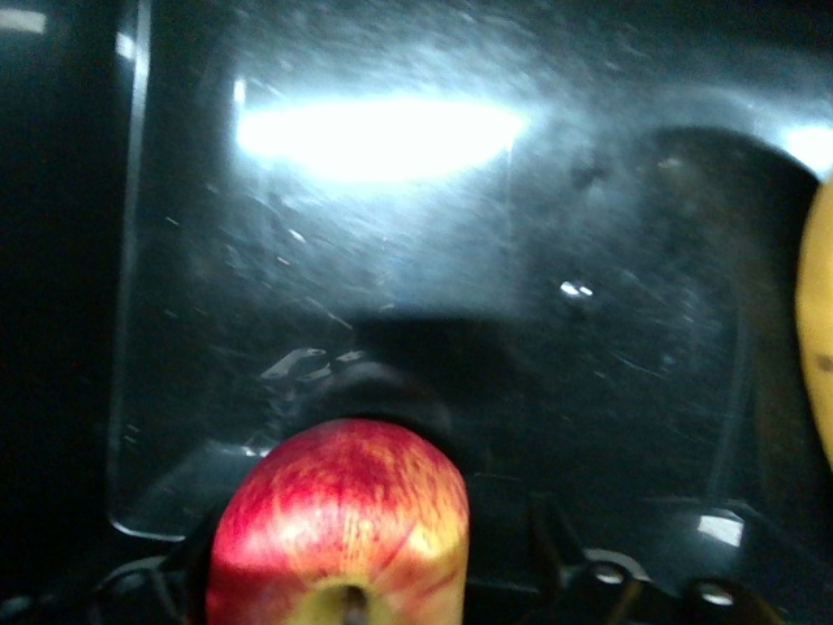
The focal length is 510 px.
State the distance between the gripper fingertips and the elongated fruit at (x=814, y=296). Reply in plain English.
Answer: Around 0.151 m, I'd say.
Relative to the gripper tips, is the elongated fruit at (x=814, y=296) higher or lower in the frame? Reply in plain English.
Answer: The elongated fruit at (x=814, y=296) is higher in the frame.
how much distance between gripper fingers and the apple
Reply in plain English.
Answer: It's 0.051 m.
